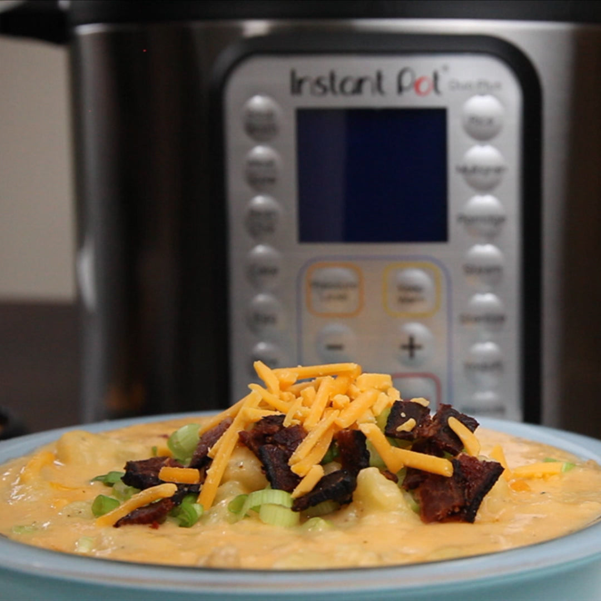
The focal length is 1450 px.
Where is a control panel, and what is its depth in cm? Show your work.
Location: (379, 221)
Endpoints: (316, 55), (460, 407)
Apparent size = sqrt((460 - 316)**2 + (407 - 55)**2) = 380 px
Actual size ~ 13.6 cm
Distance = focal length * actual size / apparent size = 1450 * 13.6 / 380 = 51.9 cm
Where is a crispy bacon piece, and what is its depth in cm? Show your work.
Location: (457, 490)
Endpoints: (420, 512), (499, 464)
Apparent size = sqrt((499 - 420)**2 + (512 - 464)**2) = 92 px
Actual size ~ 2.5 cm
Distance = focal length * actual size / apparent size = 1450 * 2.5 / 92 = 39.4 cm
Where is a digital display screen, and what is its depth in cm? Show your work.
Location: (372, 175)
Endpoints: (297, 172), (446, 179)
Apparent size = sqrt((446 - 297)**2 + (179 - 172)**2) = 149 px
Actual size ~ 5.3 cm
Distance = focal length * actual size / apparent size = 1450 * 5.3 / 149 = 51.6 cm
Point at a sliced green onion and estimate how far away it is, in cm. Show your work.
Location: (265, 498)
Endpoints: (242, 505), (290, 494)
Apparent size = sqrt((290 - 242)**2 + (505 - 494)**2) = 49 px
Actual size ~ 1.3 cm
Distance = focal length * actual size / apparent size = 1450 * 1.3 / 49 = 38.5 cm
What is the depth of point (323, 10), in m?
0.509
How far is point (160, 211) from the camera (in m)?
0.522
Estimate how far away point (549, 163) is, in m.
0.516
